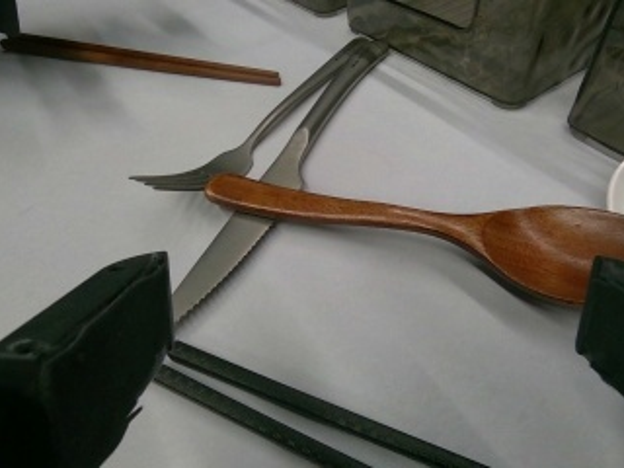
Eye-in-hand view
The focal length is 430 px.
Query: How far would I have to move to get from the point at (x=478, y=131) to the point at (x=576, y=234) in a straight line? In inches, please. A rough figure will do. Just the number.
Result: 3
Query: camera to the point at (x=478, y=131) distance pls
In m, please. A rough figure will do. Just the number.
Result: 0.21
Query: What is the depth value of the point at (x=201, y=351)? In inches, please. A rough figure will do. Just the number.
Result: 6
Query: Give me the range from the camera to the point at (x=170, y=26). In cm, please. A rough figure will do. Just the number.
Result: 35
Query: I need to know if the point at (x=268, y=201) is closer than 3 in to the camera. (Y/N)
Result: N
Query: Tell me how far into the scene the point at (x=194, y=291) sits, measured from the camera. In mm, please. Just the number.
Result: 162
